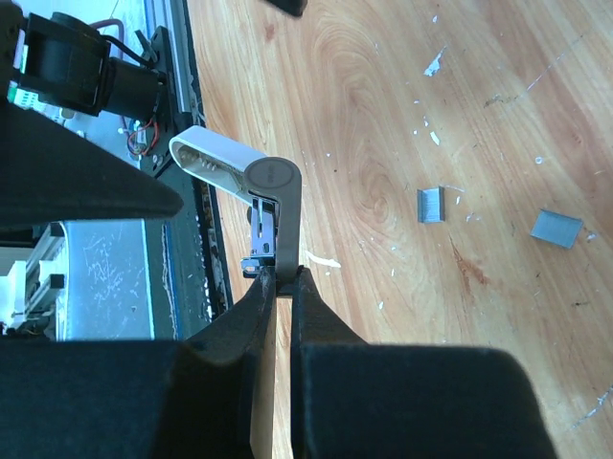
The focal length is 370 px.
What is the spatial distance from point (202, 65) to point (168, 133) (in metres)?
0.088

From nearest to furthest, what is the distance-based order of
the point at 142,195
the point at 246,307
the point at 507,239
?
1. the point at 246,307
2. the point at 142,195
3. the point at 507,239

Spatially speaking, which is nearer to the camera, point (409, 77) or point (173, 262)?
point (409, 77)

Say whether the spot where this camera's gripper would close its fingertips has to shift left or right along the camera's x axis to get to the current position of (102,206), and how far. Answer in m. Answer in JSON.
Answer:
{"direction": "left", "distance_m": 0.066}

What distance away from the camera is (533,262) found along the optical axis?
166 mm

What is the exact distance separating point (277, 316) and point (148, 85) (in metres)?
0.421

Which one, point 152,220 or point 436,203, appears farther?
point 152,220

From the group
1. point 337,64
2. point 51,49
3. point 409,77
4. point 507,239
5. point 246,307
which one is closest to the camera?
point 246,307

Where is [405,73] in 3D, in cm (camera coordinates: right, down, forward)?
(6.1, -9.3, 22.3)

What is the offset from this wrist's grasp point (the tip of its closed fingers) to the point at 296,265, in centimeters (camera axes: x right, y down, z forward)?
(0.4, -0.6, -1.3)

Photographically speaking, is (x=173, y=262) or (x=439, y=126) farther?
(x=173, y=262)

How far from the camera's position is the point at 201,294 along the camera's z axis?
0.365 m

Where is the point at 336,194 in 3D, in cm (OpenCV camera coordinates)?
(2.2, -2.2, 25.3)

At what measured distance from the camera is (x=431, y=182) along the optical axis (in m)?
0.205

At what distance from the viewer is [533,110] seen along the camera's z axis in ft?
0.564

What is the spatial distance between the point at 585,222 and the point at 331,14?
0.713 feet

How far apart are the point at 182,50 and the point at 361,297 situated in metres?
0.385

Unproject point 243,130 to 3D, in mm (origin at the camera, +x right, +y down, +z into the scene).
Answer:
(-55, -88, 339)

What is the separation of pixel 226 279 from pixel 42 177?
0.781 feet

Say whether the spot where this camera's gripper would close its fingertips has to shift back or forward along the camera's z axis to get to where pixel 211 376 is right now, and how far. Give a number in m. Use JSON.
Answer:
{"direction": "back", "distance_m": 0.105}

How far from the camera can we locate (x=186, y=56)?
0.441 m

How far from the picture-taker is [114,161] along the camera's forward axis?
0.492 ft

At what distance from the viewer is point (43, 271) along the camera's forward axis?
0.813 meters

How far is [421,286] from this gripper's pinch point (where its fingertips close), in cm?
9.0

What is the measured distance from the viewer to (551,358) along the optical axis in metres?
0.158

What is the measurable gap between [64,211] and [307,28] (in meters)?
0.239

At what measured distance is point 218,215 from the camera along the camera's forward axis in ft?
1.206
